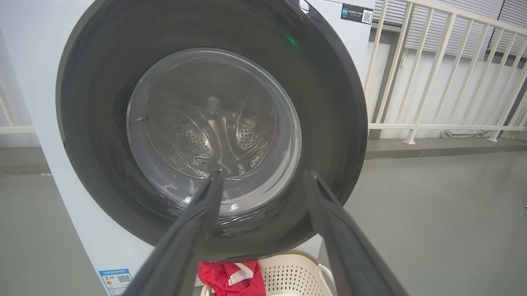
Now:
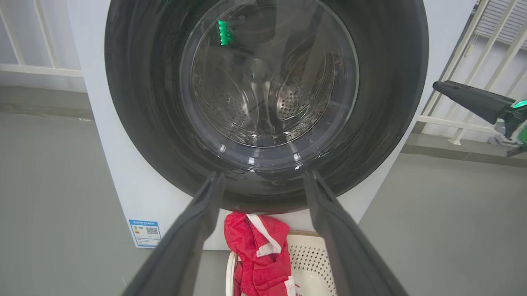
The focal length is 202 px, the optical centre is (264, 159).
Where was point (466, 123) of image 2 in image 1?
[415, 124]
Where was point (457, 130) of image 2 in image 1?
[409, 131]
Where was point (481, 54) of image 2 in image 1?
[413, 63]
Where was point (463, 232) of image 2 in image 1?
[428, 224]
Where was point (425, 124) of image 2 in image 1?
[380, 130]
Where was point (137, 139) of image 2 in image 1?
[95, 191]
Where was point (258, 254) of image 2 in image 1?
[230, 282]
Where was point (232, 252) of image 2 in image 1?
[204, 286]
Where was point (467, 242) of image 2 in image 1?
[432, 233]
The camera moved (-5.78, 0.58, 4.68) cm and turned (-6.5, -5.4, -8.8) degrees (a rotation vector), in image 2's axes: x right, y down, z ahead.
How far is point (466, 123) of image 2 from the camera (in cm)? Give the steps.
Same point in image 1: (415, 124)
Lens distortion: too large to triangulate
Depth: about 150.3 cm
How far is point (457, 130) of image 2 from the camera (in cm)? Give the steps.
Same point in image 1: (409, 131)
Lens distortion: too large to triangulate
Depth: about 160.8 cm
